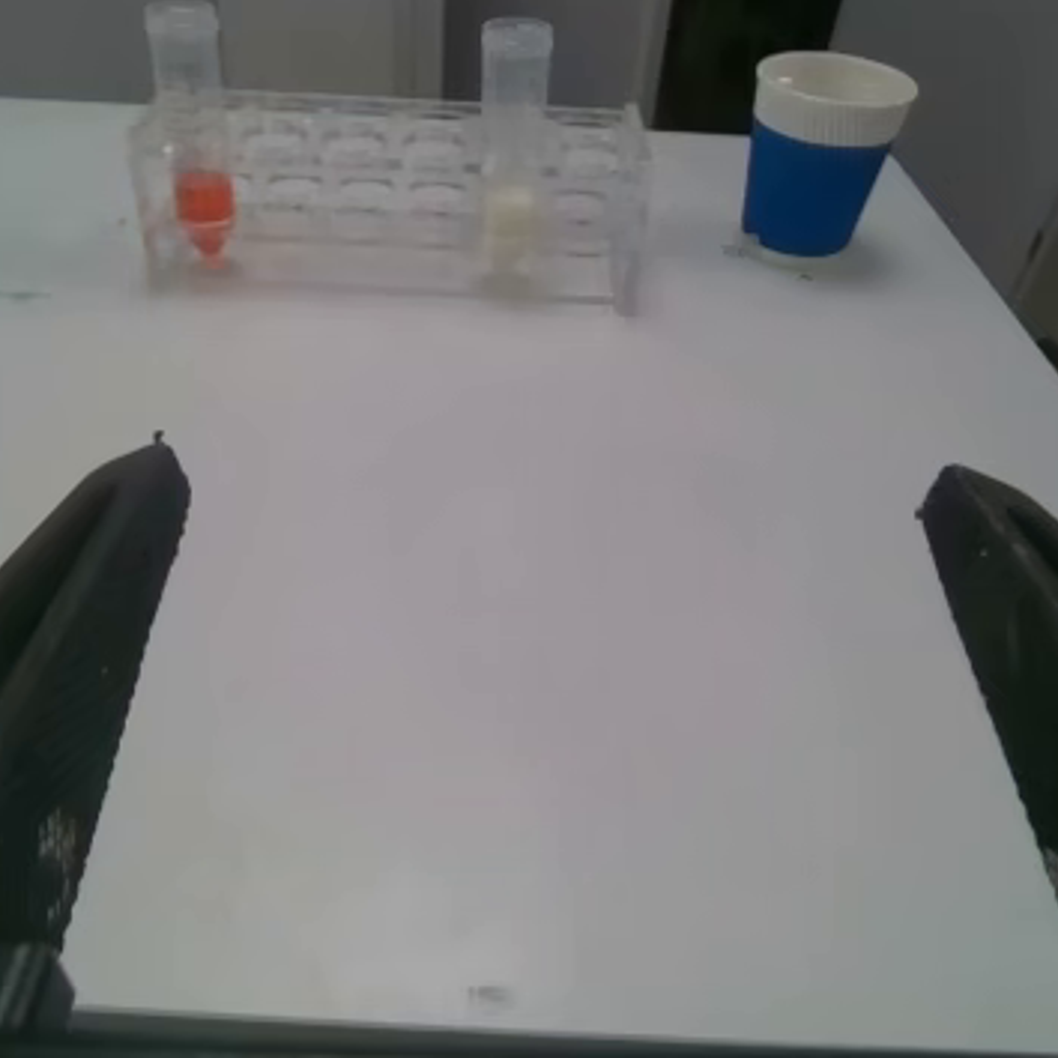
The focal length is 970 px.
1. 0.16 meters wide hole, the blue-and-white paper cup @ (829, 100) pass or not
Yes.
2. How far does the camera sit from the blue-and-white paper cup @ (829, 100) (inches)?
17.9 inches.
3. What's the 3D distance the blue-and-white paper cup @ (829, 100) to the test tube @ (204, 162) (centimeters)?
29.9 centimeters.
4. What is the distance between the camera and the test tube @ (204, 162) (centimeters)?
46.3 centimeters.
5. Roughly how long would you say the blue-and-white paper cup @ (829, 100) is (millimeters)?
102 millimeters.
